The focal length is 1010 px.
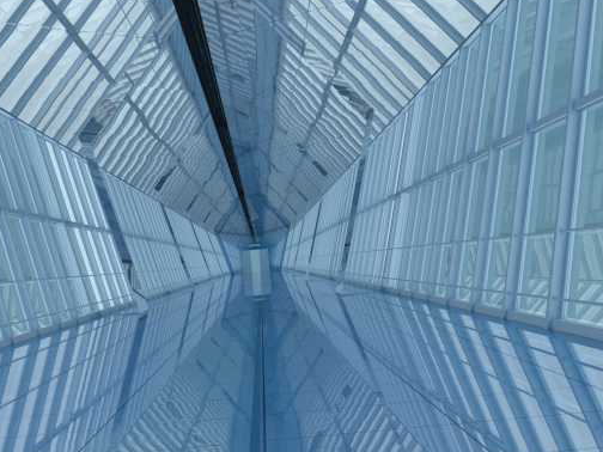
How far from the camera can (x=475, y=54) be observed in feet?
105

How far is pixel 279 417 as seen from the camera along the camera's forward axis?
21.9ft

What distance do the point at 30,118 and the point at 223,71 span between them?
31.3ft

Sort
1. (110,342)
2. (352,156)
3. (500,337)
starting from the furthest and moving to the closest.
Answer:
(352,156), (110,342), (500,337)

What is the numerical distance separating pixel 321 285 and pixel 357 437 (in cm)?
3063

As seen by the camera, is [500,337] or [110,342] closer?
[500,337]

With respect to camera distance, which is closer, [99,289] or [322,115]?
[322,115]

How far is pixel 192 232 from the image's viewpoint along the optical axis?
6372 cm

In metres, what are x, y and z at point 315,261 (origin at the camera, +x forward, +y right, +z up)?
(44.82, 0.54, -1.31)

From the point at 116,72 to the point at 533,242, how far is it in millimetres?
13066

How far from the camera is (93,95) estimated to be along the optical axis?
59.3ft

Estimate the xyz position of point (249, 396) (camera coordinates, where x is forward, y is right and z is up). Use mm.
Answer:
(7826, -381, -1138)

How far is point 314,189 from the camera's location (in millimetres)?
54837

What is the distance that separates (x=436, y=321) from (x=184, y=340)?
3.30m

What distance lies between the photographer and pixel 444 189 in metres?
19.3

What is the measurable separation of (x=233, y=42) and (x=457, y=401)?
291 inches

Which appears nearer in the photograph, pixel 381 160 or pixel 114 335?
pixel 114 335

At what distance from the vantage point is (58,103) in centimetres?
1978

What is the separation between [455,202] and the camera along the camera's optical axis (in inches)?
1166

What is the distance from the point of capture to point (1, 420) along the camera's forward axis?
7.65 meters

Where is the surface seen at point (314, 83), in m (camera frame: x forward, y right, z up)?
(18.59, 0.24, 2.53)

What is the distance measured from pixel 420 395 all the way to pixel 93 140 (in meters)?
20.4

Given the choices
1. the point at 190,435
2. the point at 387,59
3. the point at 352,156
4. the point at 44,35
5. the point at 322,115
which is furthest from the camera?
the point at 352,156
